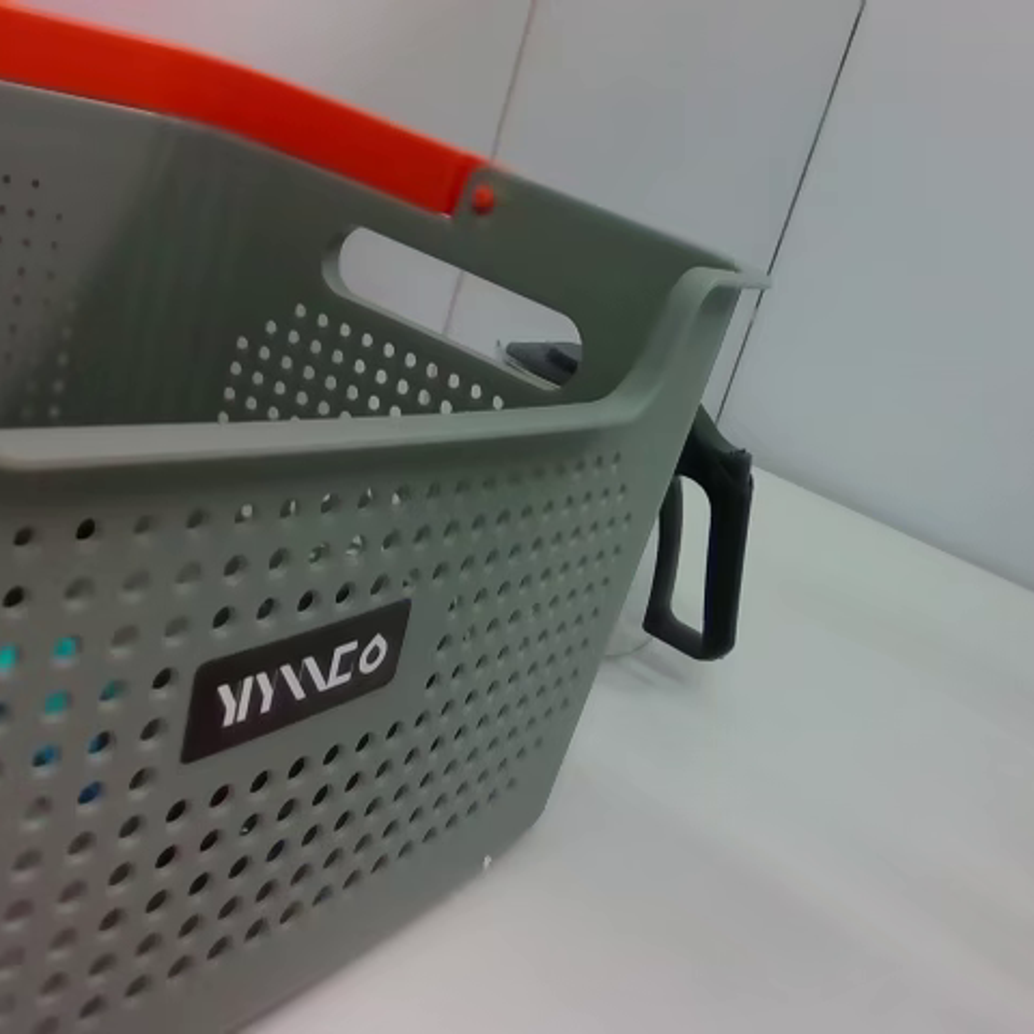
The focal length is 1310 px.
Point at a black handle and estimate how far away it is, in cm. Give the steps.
Pixel: (720, 468)
Endpoints: (686, 653), (717, 432)
Apparent size = sqrt((717 - 686)^2 + (653 - 432)^2) = 223 px
Actual size: about 9.8 cm
Distance from the camera = focal length * actual size / apparent size = 1310 * 9.8 / 223 = 57.6 cm
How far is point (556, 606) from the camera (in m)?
0.355
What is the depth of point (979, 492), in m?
0.966
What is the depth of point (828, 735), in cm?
58.9
